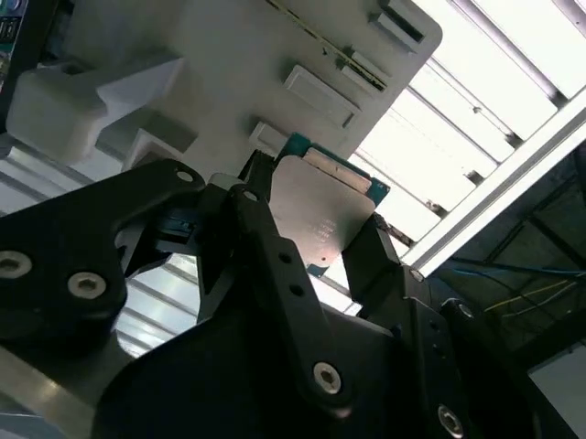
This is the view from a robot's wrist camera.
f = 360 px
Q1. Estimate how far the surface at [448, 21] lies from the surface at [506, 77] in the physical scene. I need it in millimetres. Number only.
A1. 61

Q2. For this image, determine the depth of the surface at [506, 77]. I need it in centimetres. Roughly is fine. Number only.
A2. 26

